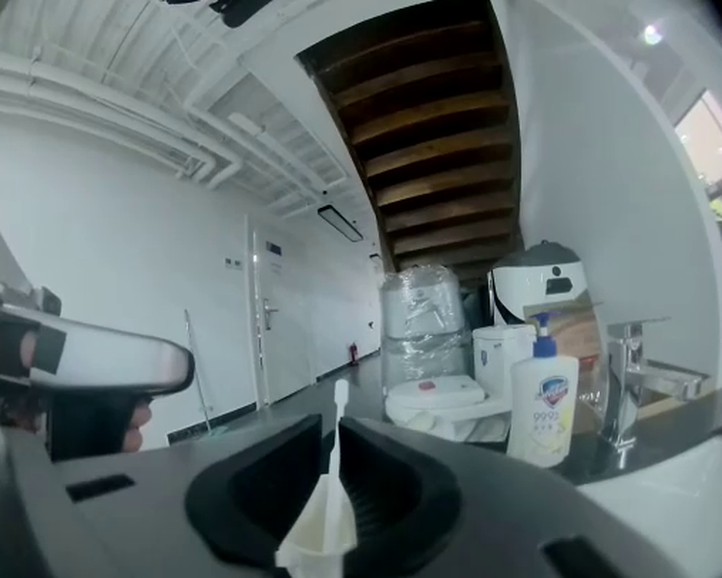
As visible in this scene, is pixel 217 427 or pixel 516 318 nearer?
pixel 516 318

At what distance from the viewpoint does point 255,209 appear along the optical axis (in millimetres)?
2253

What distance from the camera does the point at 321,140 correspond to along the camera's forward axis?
1.663m

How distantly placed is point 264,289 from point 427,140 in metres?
2.053

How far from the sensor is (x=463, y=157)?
1.508 meters

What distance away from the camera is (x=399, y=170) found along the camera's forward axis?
5.266ft

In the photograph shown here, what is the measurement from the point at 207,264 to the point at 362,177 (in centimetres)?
150.4

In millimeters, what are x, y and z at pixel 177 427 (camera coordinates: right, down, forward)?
(-1319, 983, 1030)

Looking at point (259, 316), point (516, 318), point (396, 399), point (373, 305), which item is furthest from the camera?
point (373, 305)

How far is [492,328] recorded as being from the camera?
934 millimetres

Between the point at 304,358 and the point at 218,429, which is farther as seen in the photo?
the point at 304,358

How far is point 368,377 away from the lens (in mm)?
2823

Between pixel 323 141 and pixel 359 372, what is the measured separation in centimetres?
299.4

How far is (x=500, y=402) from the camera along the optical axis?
68.7 centimetres

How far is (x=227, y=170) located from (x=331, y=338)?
8.296 feet

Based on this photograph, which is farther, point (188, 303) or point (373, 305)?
point (373, 305)

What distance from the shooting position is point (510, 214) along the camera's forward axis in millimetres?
1788

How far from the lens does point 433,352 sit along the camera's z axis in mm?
1184

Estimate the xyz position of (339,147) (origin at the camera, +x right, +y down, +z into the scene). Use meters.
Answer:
(-0.167, -1.280, 1.782)

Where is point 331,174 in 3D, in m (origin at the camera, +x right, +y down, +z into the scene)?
(-0.318, -1.314, 2.325)

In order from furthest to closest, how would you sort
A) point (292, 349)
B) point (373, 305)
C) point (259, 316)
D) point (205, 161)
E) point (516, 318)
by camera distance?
1. point (373, 305)
2. point (292, 349)
3. point (259, 316)
4. point (205, 161)
5. point (516, 318)

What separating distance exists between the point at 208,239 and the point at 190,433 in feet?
5.389

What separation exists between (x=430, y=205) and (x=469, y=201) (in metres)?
0.336
